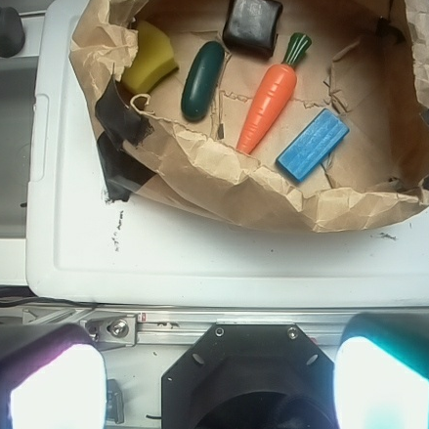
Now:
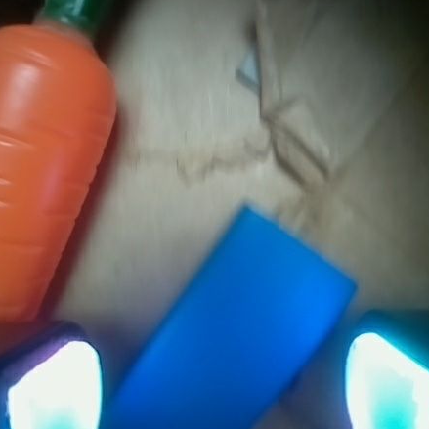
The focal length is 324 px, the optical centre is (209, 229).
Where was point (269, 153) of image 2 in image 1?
[330, 103]
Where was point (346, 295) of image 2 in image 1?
[345, 133]
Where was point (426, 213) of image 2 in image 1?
[376, 127]
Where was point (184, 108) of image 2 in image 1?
[307, 89]
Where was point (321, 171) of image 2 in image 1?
[344, 110]
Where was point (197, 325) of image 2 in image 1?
[308, 134]
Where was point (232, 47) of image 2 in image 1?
[323, 74]
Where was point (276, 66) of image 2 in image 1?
[334, 81]
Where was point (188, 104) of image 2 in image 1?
[309, 88]
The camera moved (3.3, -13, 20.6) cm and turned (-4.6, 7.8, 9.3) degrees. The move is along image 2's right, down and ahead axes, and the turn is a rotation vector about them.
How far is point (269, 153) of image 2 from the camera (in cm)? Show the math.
Same point in image 1: (330, 103)
Lens distortion: small
Corrected for the turn = (330, 103) rotated by (4.6, -7.8, -9.3) degrees = (262, 63)
Shift in y = 63 - 153 = -90 px
Pixels from centre = 63 - 229 = -166 px
Depth = (focal length × move down - pixels from centre × move ahead) / shift = (324 × (-13) - (-166) × 20.6) / (-90) = (-4212 - (-3419.6)) / (-90) = -792.4 / (-90) = 8.8 cm
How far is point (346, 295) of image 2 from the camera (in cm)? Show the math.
Same point in image 1: (345, 133)
Lens distortion: small
Corrected for the turn = (345, 133) rotated by (4.6, -7.8, -9.3) degrees = (280, 92)
Shift in y = 92 - 295 = -203 px
Pixels from centre = 92 - 229 = -137 px
Depth = (focal length × move down - pixels from centre × move ahead) / shift = (324 × (-13) - (-137) × 20.6) / (-203) = (-4212 - (-2822.2)) / (-203) = -1389.8 / (-203) = 6.8 cm
